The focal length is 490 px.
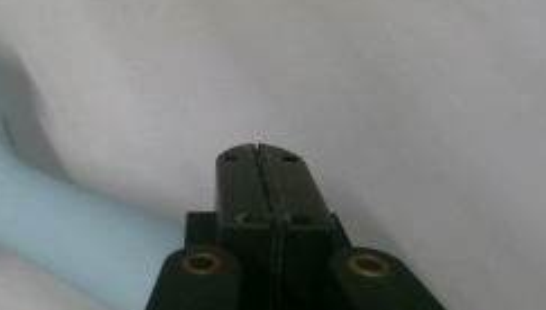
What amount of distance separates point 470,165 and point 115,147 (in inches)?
3.89

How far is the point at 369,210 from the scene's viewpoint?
13.6 centimetres

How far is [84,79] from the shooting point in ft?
0.463

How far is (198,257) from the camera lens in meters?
0.072

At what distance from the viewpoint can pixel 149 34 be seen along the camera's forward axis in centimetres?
14.8

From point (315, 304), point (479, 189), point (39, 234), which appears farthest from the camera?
point (479, 189)

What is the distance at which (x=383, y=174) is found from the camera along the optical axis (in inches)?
5.49

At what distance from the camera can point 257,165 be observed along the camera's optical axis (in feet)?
0.310

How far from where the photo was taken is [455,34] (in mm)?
155

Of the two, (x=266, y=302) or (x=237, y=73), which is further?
(x=237, y=73)

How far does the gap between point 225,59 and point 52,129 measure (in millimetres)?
55

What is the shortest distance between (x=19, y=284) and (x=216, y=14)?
97 millimetres

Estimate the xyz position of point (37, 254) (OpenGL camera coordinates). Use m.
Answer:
(-0.061, -0.026, -0.120)

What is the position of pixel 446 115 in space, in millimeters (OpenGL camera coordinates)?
(48, 11, -146)

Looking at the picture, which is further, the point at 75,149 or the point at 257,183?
the point at 75,149

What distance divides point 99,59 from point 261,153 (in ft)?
0.236

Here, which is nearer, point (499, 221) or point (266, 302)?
point (266, 302)

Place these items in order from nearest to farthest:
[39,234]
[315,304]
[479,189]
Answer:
[315,304]
[39,234]
[479,189]

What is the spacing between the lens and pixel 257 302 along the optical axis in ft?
0.255

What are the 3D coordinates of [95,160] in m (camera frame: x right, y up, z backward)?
(-0.051, -0.002, -0.134)

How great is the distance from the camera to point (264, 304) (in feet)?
0.255
